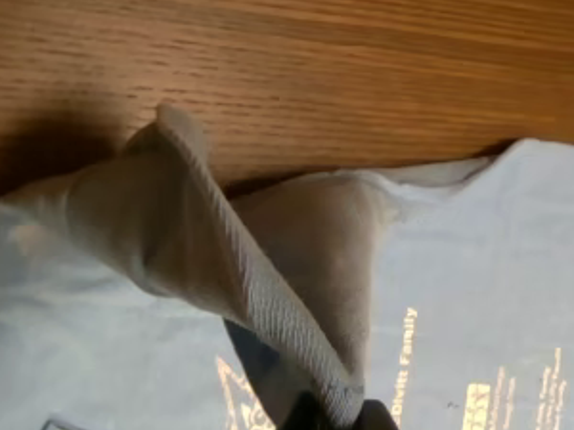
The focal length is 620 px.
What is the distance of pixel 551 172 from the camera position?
14.52 inches

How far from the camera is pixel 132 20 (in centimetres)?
26.6

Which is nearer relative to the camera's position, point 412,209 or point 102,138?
point 102,138

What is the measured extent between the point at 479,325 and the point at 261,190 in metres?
0.16

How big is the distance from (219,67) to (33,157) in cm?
8.7

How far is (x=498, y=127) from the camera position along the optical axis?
0.35 meters

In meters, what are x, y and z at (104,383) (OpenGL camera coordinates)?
(-0.079, -0.073, -0.281)

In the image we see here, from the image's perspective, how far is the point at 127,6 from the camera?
264mm

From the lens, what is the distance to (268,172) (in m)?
0.30

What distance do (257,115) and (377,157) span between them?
0.07 metres

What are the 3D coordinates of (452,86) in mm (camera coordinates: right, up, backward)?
(91, 70, -333)

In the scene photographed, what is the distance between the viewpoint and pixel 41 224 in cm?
25.6

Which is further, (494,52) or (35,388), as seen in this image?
(494,52)

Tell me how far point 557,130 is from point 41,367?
12.13 inches

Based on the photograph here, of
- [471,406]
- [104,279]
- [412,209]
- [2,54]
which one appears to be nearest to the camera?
[2,54]

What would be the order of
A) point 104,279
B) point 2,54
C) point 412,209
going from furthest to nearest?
point 412,209, point 104,279, point 2,54

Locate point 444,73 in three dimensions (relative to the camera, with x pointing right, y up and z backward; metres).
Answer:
(0.086, 0.077, -0.330)

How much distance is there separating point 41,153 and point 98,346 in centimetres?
8.5

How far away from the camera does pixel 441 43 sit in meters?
0.33

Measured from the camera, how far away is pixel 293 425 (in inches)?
3.18

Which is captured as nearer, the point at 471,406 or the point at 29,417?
the point at 29,417

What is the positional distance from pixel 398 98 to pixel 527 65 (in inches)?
3.59

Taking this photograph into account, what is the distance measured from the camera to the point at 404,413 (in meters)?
0.35
